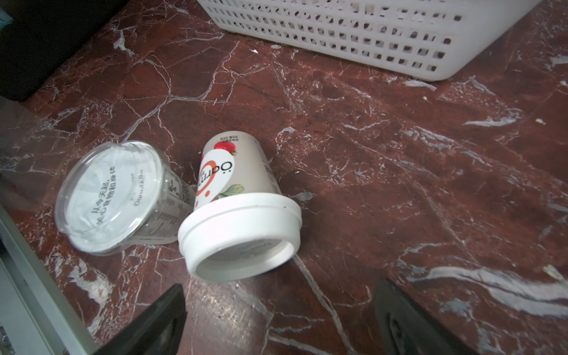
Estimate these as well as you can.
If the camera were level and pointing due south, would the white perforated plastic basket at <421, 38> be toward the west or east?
West

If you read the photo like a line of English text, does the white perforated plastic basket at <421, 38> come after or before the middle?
After

